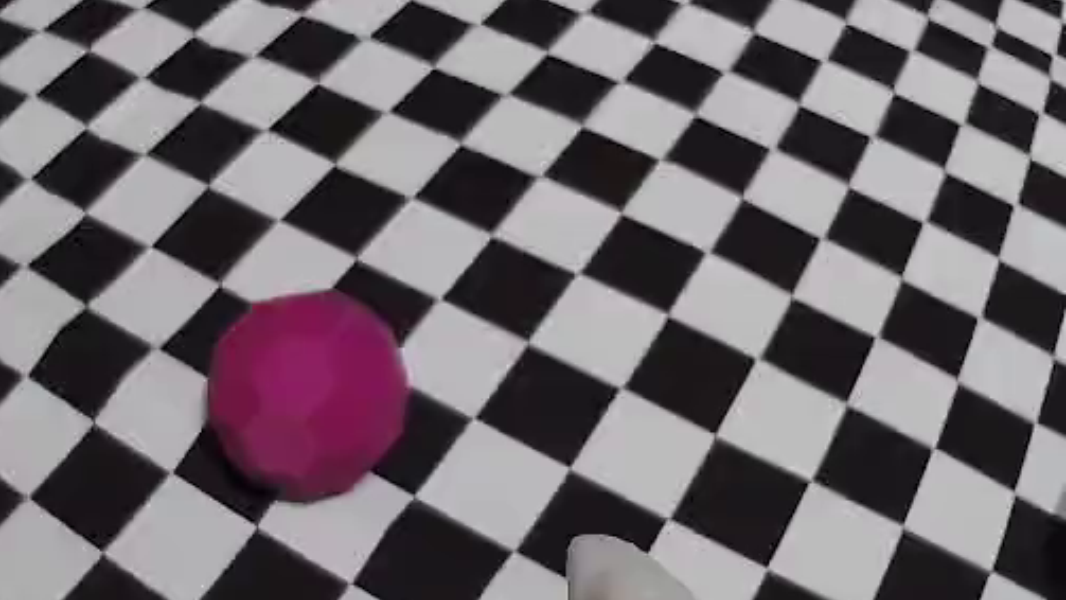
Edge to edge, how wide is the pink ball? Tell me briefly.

Approximately 34 mm.

